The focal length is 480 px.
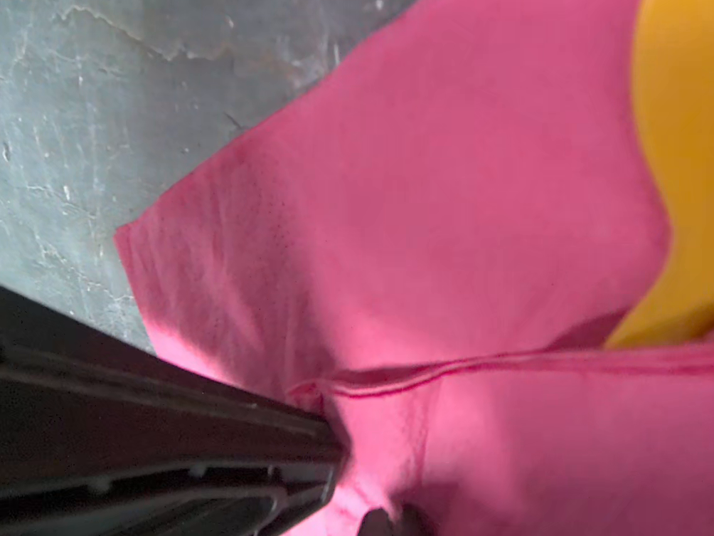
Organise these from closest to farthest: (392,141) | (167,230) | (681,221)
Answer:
1. (681,221)
2. (392,141)
3. (167,230)

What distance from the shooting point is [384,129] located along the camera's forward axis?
7.9 cm

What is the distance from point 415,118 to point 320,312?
0.135 feet

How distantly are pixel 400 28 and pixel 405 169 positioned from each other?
2.0 centimetres

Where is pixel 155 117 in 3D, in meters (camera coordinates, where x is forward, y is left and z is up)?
(0.122, 0.049, 0.035)

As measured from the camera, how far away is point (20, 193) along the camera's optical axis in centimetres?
18.9

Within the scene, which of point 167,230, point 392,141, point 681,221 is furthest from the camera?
point 167,230

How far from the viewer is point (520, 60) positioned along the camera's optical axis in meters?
0.063

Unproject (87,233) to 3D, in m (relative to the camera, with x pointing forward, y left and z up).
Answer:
(0.161, 0.086, 0.010)

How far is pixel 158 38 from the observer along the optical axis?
11.4 cm

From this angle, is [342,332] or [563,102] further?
[342,332]

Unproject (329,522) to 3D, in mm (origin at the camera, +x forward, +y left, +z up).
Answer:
(109, 6, -54)

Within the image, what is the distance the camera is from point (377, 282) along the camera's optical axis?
0.086 metres

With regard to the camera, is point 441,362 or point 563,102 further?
point 441,362

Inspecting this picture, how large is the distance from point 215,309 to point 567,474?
0.084 meters

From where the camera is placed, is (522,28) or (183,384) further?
(183,384)

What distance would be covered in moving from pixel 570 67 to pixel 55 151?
16.0cm

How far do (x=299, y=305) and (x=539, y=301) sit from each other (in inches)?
1.97

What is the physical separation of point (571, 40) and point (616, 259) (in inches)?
1.07

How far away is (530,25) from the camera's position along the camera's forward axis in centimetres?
6.1

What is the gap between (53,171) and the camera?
166 mm

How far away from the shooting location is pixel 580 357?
0.065 metres

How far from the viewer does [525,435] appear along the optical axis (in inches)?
2.86
